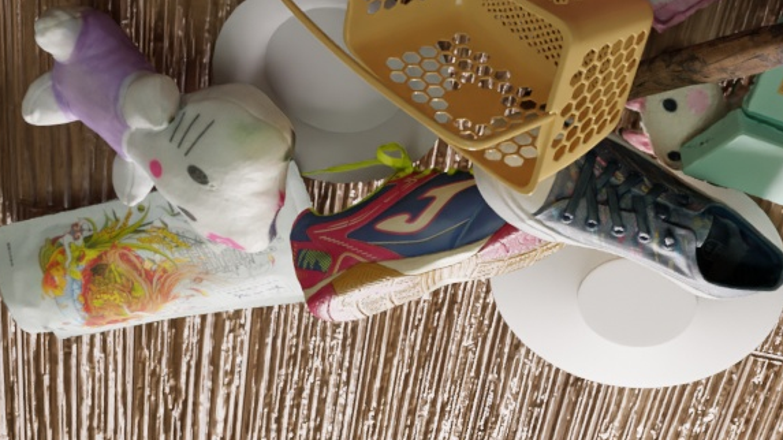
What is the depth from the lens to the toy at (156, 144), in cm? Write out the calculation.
Edge pixels: (35, 79), (284, 202)
Actual span across the line of sight ≈ 19.6 cm
Apparent span = √((284 − 35)² + (202 − 79)²) = 278 px
Focal length ≈ 1250 px
Depth = focal length × actual span ÷ apparent span = 1250 × 19.6 ÷ 278 = 88.1 cm
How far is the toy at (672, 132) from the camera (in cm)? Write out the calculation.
Edge pixels: (720, 85), (658, 160)
Actual span across the line of sight ≈ 6.8 cm
Apparent span = √((720 − 658)² + (160 − 85)²) = 97 px
Depth = focal length × actual span ÷ apparent span = 1250 × 6.8 ÷ 97 = 87.6 cm
